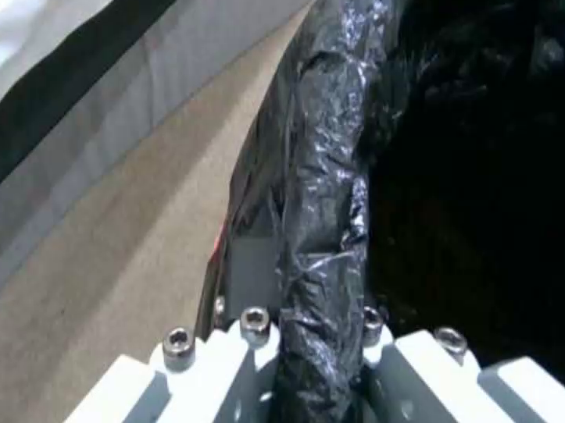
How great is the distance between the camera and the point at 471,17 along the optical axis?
170mm

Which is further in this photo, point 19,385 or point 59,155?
point 59,155

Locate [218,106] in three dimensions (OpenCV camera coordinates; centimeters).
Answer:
(-12.3, -14.9, 71.8)

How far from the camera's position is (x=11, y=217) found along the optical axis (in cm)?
44.8

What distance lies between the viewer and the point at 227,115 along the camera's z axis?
710 mm

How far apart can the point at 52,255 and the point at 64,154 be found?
110 millimetres

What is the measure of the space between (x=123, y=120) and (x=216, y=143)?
0.159 m

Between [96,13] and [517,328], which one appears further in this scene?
[96,13]

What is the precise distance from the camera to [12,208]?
17.57 inches

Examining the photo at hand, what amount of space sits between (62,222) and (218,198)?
0.778 feet

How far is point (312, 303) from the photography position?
0.093 m

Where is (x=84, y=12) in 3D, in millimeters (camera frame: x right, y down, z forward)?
(-177, -134, 329)

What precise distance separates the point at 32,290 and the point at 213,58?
437mm

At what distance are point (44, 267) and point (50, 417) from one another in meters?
0.162

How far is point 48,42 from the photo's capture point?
0.306m

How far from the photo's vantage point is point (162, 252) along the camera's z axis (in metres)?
0.556

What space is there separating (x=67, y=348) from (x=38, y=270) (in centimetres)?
10.7

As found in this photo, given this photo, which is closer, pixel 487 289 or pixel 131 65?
pixel 487 289

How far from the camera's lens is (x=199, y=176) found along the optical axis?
0.633 metres

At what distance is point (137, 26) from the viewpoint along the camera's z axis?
0.472 metres

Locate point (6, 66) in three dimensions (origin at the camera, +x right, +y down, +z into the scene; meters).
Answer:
(-0.209, -0.083, 0.273)

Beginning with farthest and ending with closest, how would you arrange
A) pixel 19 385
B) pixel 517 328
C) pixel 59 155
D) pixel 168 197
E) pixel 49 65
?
pixel 168 197, pixel 59 155, pixel 19 385, pixel 49 65, pixel 517 328

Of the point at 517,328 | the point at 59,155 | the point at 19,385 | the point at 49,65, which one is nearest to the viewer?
the point at 517,328
